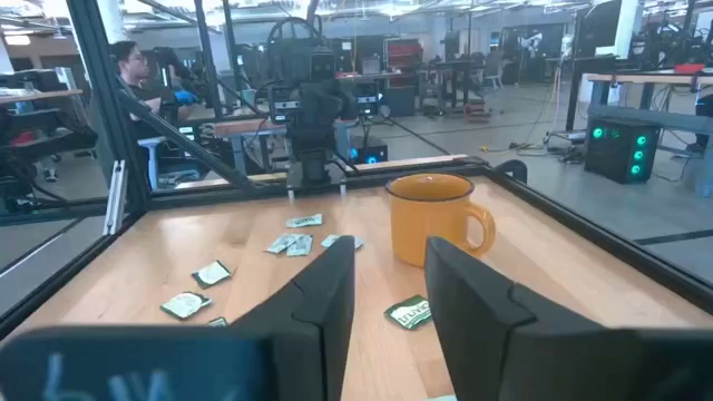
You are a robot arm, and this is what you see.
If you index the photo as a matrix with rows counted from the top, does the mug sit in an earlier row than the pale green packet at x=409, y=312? Yes
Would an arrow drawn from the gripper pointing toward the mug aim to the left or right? Right
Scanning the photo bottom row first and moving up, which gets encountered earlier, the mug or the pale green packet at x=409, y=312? The pale green packet
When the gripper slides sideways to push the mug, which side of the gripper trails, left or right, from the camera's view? Left
